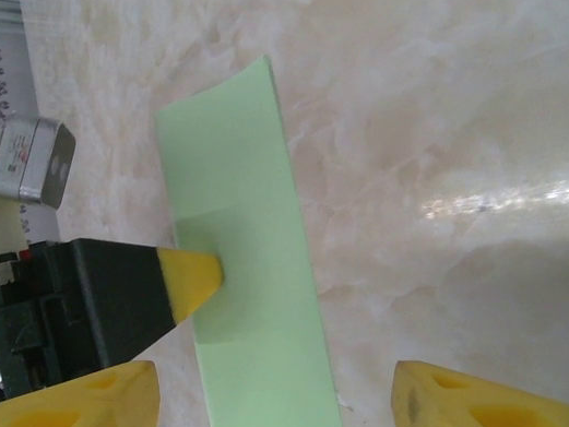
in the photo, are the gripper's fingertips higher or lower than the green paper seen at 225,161 In the photo, the gripper's fingertips appear lower than the green paper seen at 225,161.
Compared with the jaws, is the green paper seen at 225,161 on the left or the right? Left!
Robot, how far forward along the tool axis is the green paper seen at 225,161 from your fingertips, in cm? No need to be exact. About 15 centimeters, forward only.
